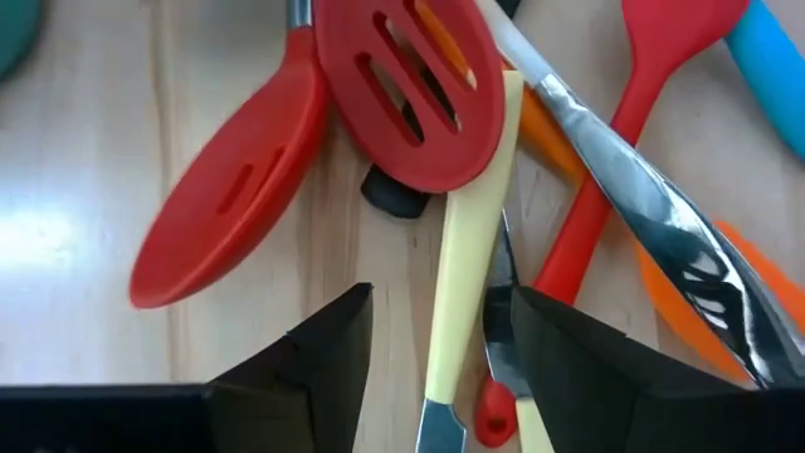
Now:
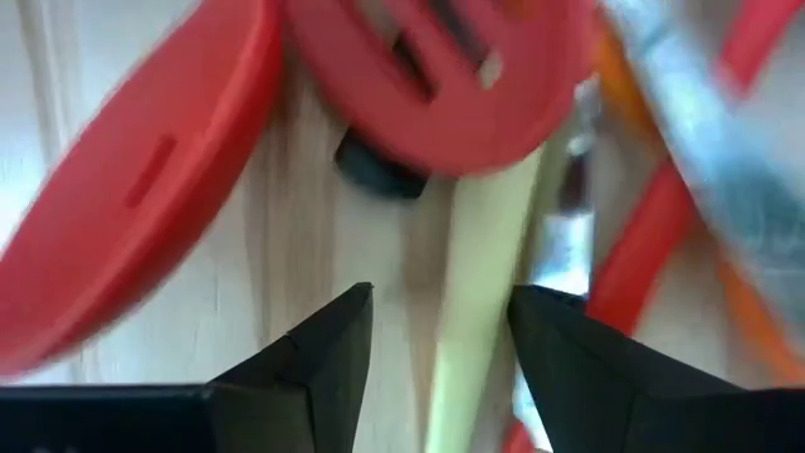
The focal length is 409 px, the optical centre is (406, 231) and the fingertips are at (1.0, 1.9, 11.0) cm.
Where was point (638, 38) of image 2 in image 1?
[562, 109]
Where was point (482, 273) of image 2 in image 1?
[463, 270]
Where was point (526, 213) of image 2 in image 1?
[497, 221]
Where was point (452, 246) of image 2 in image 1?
[442, 249]
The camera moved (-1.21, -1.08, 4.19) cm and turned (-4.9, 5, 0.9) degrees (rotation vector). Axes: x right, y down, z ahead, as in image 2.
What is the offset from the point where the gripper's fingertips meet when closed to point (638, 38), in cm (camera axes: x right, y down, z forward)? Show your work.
Match in image 1: (562, 109)
Lens distortion: small
Without the rotation = (562, 109) rotated by (4.9, -5, -0.9) degrees = (524, 72)
Shift in x = 524 − 638 = -114 px
Pixels from centre = 524 − 406 = 118 px
Depth = (focal length × move right − pixels from centre × move ahead) / shift = (409 × (-1.21) − 118 × 4.19) / (-114) = (-494.89 − 494.42) / (-114) = -989.31 / (-114) = 8.7 cm
Right of the camera = (x − centre x) × depth / focal length = (638 − 406) × 8.7 / 409 = 4.9 cm
Down from the camera = (y − centre y) × depth / focal length = (38 − 231) × 8.7 / 409 = -4.1 cm
Offset = (right, down, depth) − fingertips = (4.9, -4.1, 8.7) − (1.0, 1.9, 11.0) = (3.9, -6.0, -2.3) cm
Between the fingers? no
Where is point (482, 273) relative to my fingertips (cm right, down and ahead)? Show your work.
Match in image 1: (463, 270)
Lens distortion: small
Without the rotation = (463, 270) rotated by (4.9, -5, -0.9) degrees = (427, 234)
Shift in x = 427 − 482 = -55 px
Pixels from centre = 427 − 406 = 21 px
Depth = (focal length × move right − pixels from centre × move ahead) / shift = (409 × (-1.21) − 21 × 4.19) / (-55) = (-494.89 − 87.99) / (-55) = -582.88 / (-55) = 10.6 cm
Right of the camera = (x − centre x) × depth / focal length = (482 − 406) × 10.6 / 409 = 2.0 cm
Down from the camera = (y − centre y) × depth / focal length = (273 − 231) × 10.6 / 409 = 1.1 cm
Offset = (right, down, depth) − fingertips = (2.0, 1.1, 10.6) − (1.0, 1.9, 11.0) = (1.0, -0.8, -0.4) cm
Between the fingers? yes
